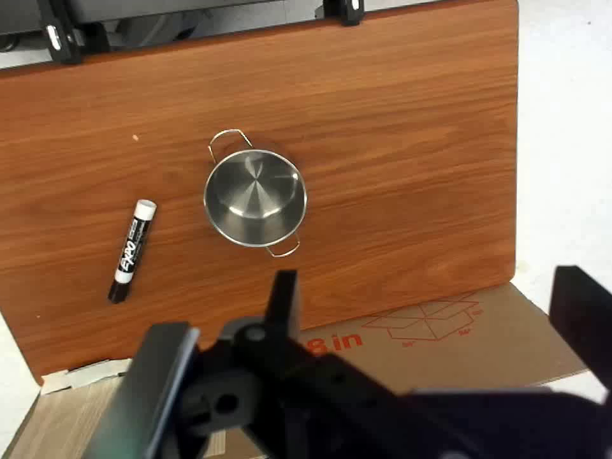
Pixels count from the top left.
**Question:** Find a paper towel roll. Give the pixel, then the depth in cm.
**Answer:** I don't see the paper towel roll anywhere in the frame.

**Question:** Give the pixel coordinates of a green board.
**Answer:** This photo doesn't show any green board.

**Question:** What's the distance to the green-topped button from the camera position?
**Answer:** I don't see a green-topped button.

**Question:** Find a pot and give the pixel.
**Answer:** (255, 219)

